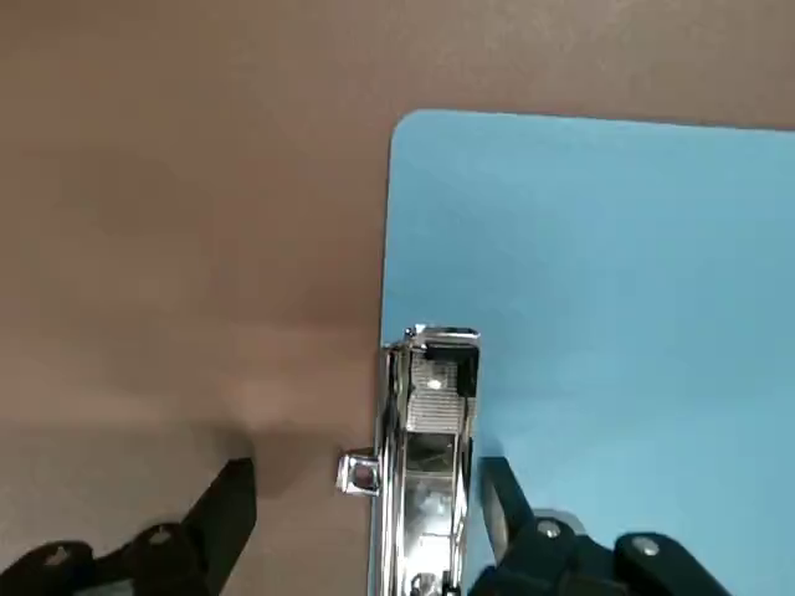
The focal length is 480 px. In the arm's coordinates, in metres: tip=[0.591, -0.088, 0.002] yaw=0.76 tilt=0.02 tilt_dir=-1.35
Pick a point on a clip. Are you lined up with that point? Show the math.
Clip: at (429, 467)
Where the gripper would land: (372, 468)
Offset right in the image ≈ 0.018 m
Offset up in the image ≈ 0.005 m
Image right, in the arm's axes = (cos(yaw), sin(yaw)) = (cos(0.76), sin(0.76)) = (0.725, 0.689)
Image up, in the arm's axes = (-sin(yaw), cos(yaw)) = (-0.689, 0.725)
Move = offset right · image right + offset up · image up = 0.018 · (0.725, 0.689) + 0.005 · (-0.689, 0.725) = (0.010, 0.016) m
New position = tip + move = (0.591, -0.088) + (0.010, 0.016) = (0.601, -0.072) m
Distance to move = √(0.010² + 0.016²) = 0.019 m
Lined up (within 0.02 m)? 0.019 < 0.02, so yes
